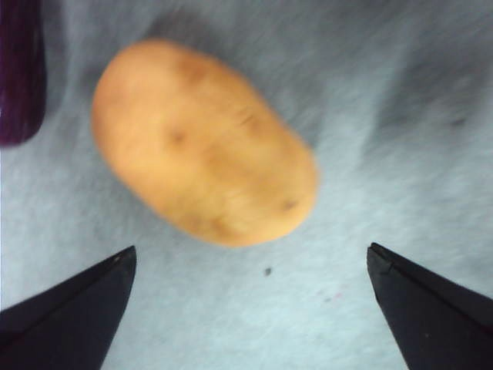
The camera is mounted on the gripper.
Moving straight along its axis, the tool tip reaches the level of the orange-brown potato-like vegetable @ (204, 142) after 0.005m.
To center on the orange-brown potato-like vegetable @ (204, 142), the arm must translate left.
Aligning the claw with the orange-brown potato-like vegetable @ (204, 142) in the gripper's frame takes 0.017m to the left and 0.043m up.
